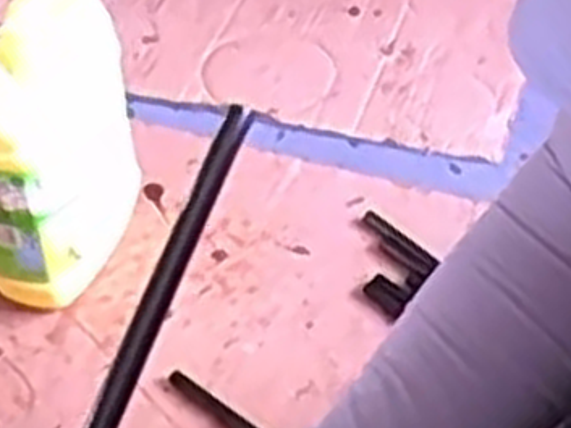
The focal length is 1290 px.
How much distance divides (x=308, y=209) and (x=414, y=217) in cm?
8.6

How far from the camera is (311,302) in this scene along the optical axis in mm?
964

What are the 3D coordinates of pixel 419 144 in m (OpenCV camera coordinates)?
(0.114, -0.059, 1.094)

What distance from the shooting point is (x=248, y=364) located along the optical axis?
36.44 inches

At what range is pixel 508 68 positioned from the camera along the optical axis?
1.144m

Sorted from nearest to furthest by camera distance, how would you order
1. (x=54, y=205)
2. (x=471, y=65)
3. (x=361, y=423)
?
(x=361, y=423) < (x=54, y=205) < (x=471, y=65)

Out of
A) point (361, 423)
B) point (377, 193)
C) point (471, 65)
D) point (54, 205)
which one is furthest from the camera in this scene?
point (471, 65)

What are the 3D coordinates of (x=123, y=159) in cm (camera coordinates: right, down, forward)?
(-12.1, -4.1, 98.7)

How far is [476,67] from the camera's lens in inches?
45.53

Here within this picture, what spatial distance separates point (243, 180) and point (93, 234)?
0.503ft

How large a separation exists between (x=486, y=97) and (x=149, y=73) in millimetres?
299

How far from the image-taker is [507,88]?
1135mm

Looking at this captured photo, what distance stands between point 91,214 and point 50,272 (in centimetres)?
5.5

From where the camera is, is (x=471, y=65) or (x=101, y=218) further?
(x=471, y=65)

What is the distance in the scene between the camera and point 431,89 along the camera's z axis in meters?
1.141

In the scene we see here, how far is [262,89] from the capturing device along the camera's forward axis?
3.755 ft

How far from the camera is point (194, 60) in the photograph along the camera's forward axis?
3.860ft

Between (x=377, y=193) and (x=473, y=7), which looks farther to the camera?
(x=473, y=7)

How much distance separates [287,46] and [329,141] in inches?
5.37

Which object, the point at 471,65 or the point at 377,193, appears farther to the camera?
the point at 471,65

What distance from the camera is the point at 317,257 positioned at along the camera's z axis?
99.7 cm

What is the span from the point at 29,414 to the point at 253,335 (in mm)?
165

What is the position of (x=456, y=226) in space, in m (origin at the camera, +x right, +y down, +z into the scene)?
(0.137, 0.010, 1.023)
